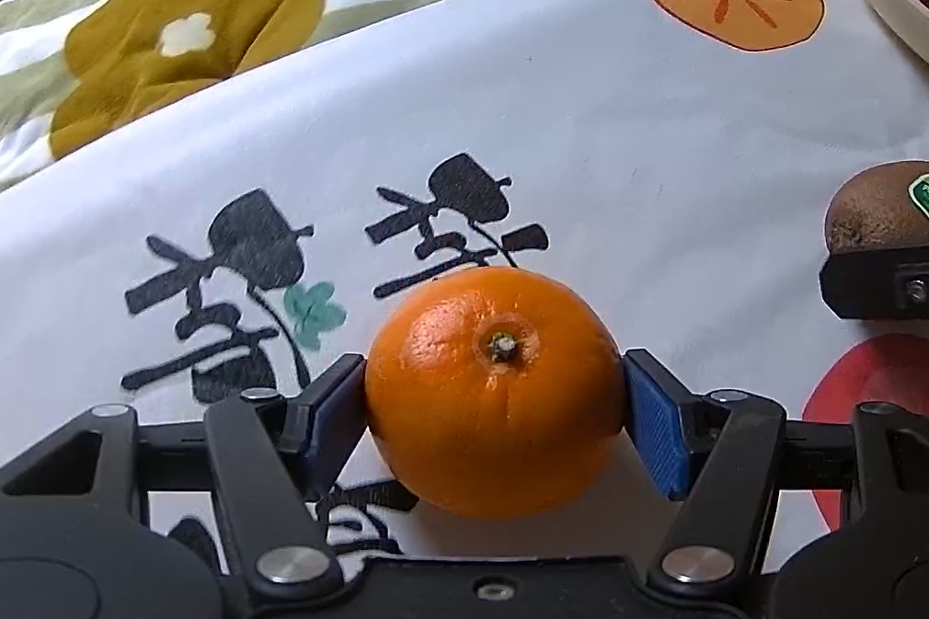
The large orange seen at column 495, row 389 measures 51 mm across.
